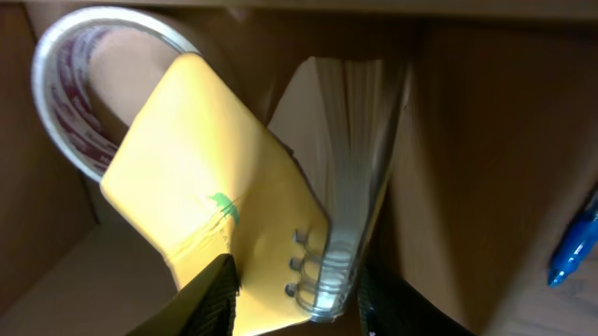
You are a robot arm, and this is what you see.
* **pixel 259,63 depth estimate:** 14.6 cm.
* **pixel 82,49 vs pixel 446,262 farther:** Pixel 446,262.
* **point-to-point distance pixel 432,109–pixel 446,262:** 10.7 cm.
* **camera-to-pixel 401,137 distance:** 15.9 cm.
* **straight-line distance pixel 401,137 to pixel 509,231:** 9.5 cm.
